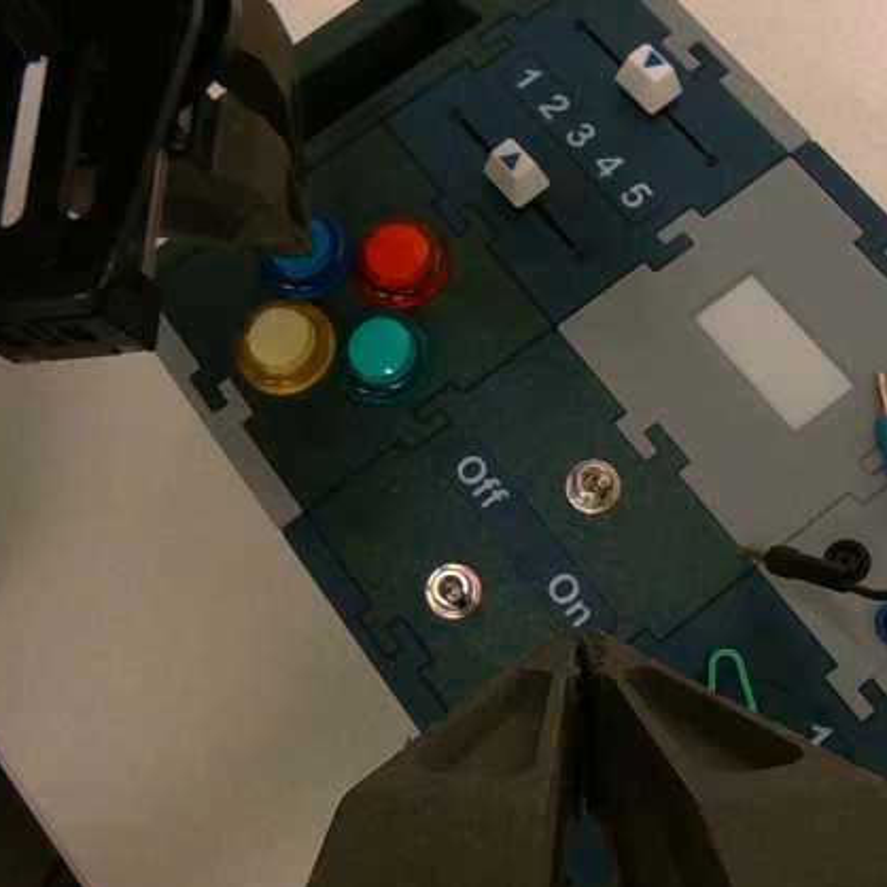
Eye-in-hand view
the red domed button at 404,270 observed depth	0.29 metres.
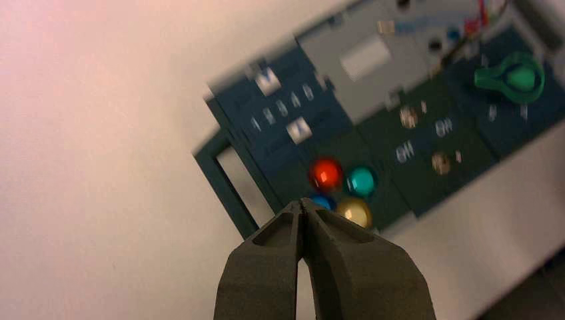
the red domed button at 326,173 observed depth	0.26 metres.
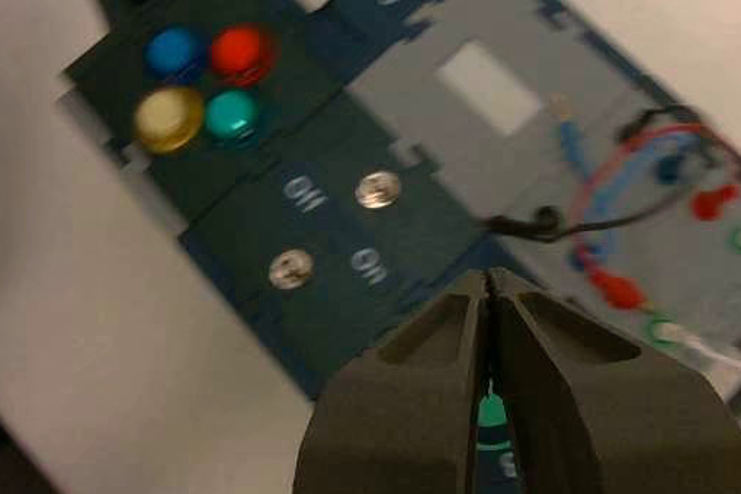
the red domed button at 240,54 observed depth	0.29 metres.
